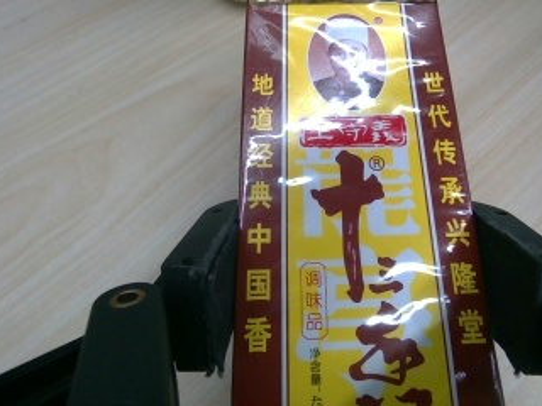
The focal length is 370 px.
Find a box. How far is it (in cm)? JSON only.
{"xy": [363, 323], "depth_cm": 7.2}
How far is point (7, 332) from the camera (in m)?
0.12
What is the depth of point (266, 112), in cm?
8.7
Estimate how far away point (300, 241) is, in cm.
7.7
